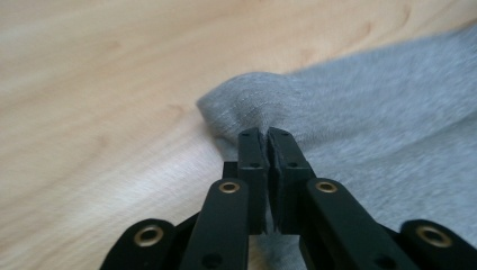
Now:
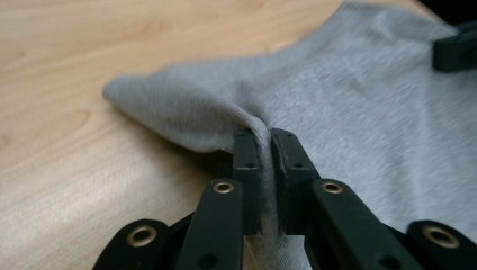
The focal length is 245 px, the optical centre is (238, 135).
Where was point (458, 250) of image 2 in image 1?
on the gripper
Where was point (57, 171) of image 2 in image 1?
[151, 182]
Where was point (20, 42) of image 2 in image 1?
[117, 32]
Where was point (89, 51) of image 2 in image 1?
[181, 35]
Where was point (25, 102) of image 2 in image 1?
[119, 99]
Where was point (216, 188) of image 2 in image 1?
on the gripper
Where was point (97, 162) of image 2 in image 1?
[192, 172]
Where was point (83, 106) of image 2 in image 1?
[176, 101]
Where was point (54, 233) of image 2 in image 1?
hidden
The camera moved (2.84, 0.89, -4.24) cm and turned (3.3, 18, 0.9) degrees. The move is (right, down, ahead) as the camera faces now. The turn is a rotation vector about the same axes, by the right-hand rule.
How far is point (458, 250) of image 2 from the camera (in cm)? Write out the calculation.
Match in image 1: it moves with the camera, so can't triangulate
Depth ≈ 5.1 cm
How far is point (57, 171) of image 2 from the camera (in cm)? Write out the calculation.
Match in image 1: (151, 182)
Lens distortion: small
Without the rotation = (151, 182) rotated by (-3.3, -18, -0.9) degrees = (48, 210)
Disparity in y = 210 - 171 = 39 px
Pixels from centre = 210 - 135 = 75 px
Depth = (focal length × move down - pixels from centre × move ahead) / disparity = (245 × 0.89 - 75 × (-4.24)) / 39 = (218.05 - (-318)) / 39 = 536.05 / 39 = 13.7 cm
